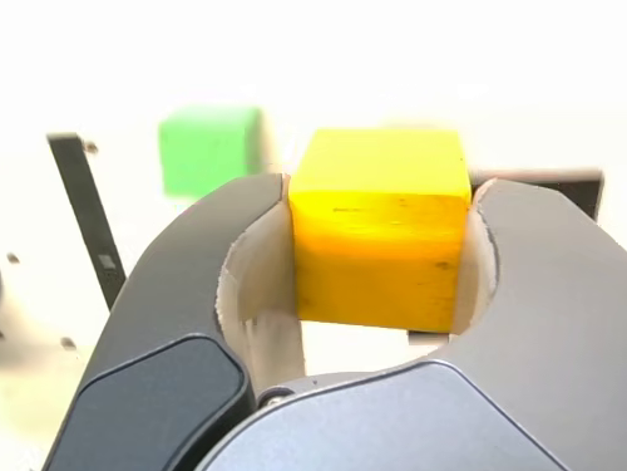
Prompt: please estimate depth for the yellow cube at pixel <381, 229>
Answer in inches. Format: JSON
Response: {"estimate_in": 3.9}

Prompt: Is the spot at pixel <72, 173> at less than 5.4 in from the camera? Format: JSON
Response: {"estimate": false}

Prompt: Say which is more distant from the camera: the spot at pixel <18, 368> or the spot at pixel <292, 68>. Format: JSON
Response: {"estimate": "spot at pixel <18, 368>"}

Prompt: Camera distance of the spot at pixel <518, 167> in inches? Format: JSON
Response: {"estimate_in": 9.3}

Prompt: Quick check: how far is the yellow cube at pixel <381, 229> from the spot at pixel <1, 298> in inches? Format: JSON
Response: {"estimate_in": 11.6}

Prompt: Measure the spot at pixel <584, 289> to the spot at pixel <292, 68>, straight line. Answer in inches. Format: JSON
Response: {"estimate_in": 7.0}

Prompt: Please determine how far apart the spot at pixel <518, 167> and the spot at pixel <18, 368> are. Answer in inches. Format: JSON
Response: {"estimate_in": 13.5}

